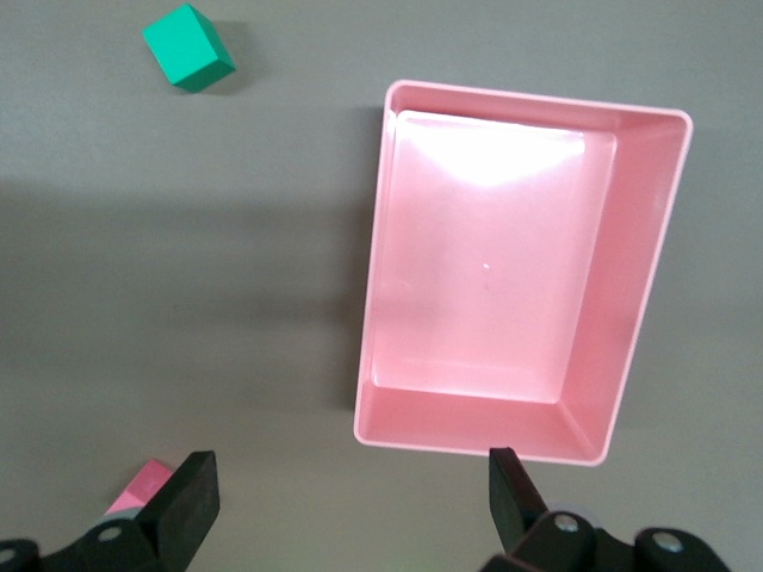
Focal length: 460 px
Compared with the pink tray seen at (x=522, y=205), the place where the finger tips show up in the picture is lower.
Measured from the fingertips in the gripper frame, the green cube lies 6.2 inches to the left, 9.5 inches up and 10.1 inches forward.
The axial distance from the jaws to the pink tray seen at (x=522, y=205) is 12.6 inches.
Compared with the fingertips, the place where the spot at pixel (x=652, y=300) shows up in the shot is higher.
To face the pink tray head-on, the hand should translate 6.1 inches to the right and 4.2 inches up.
